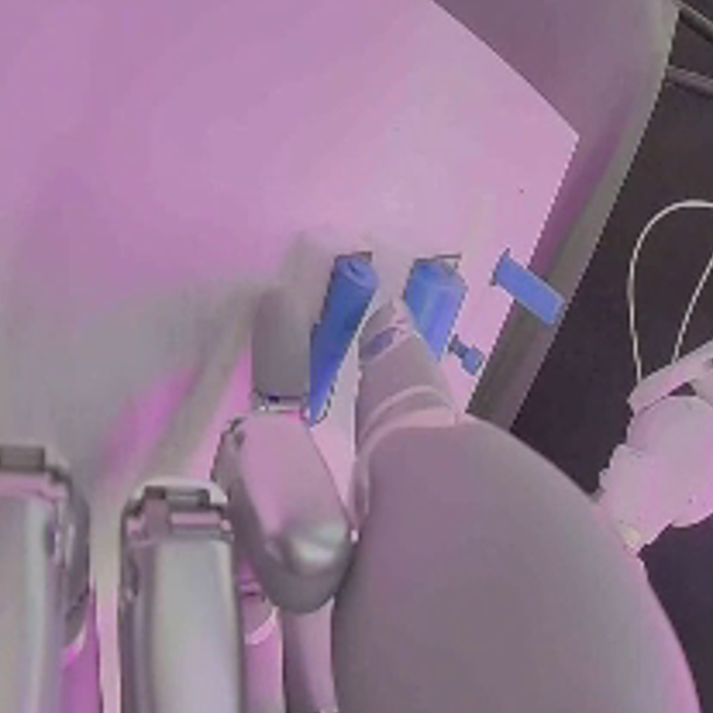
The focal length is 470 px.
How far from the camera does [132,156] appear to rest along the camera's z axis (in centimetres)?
8.3

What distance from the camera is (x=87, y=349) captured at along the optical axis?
91mm

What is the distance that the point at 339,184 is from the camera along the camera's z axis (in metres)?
0.135

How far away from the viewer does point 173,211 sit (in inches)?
3.77

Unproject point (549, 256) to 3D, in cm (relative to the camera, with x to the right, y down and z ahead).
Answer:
(17.8, -7.8, 41.0)

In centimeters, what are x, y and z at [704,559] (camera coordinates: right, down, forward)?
(74.7, 31.8, 78.1)

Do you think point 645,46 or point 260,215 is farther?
point 645,46

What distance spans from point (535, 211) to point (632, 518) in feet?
0.705

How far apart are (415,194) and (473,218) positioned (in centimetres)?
6.3

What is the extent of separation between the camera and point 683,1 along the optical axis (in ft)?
1.891

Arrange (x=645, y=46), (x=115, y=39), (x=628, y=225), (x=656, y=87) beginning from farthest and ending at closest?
(x=628, y=225) > (x=656, y=87) > (x=645, y=46) > (x=115, y=39)

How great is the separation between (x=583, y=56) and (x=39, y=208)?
300 mm

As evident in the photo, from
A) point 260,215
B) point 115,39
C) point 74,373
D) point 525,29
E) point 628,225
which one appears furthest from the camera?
point 628,225

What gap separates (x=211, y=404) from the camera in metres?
0.132

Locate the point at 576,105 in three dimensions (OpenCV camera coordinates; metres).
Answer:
(0.146, -0.140, 0.281)

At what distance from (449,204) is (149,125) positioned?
0.455 ft

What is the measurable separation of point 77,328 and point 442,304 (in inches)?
4.58

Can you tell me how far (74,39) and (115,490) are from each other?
0.293ft

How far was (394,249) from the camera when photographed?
0.175m

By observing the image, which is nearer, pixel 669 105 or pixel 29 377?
pixel 29 377

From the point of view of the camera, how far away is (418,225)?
0.182 m

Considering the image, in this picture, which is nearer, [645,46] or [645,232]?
[645,46]

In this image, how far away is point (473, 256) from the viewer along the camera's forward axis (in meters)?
0.241
